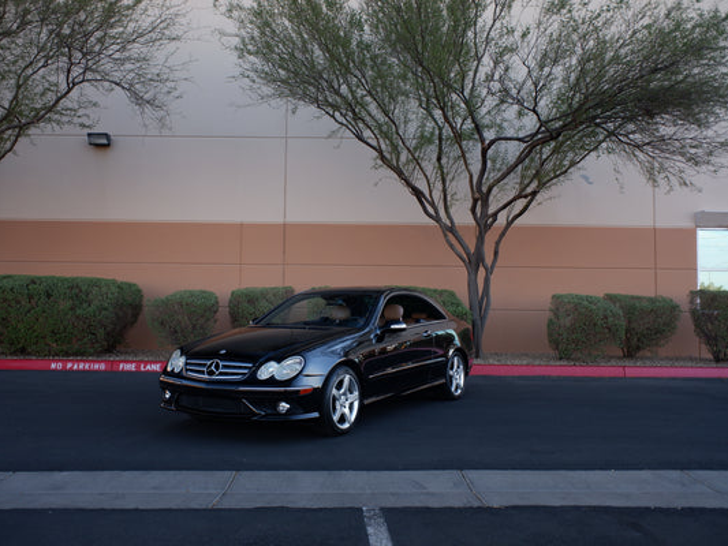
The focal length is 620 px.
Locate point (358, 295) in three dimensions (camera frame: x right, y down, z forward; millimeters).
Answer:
(-63, 259, 7149)

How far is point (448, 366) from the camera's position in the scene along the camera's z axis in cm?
776

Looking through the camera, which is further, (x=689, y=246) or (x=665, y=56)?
(x=689, y=246)

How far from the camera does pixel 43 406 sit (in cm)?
727

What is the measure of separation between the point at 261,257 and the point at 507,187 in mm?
5402

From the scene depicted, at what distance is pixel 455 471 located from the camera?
484 centimetres

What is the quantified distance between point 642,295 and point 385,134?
6.22m

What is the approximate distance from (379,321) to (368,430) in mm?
1180

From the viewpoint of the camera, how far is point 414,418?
6.84m

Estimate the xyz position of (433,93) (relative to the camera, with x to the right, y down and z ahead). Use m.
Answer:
(1.23, -3.16, 11.00)

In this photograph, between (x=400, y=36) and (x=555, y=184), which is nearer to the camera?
(x=400, y=36)

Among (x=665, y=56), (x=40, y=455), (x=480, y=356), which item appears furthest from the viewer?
(x=480, y=356)

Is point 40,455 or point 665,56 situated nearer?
point 40,455

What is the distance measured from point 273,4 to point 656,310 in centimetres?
886

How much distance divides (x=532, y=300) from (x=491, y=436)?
7682 mm

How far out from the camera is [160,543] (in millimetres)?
3430

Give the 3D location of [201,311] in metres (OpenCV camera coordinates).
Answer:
(-2.95, 0.71, 11.22)

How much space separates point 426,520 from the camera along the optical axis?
385 cm

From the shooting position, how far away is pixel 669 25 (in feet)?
32.4

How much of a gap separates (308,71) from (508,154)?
465 centimetres

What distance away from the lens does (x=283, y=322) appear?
7.13m

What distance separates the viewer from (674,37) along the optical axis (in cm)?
961

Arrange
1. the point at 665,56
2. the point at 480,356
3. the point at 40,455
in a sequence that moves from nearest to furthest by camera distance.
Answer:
the point at 40,455 < the point at 665,56 < the point at 480,356
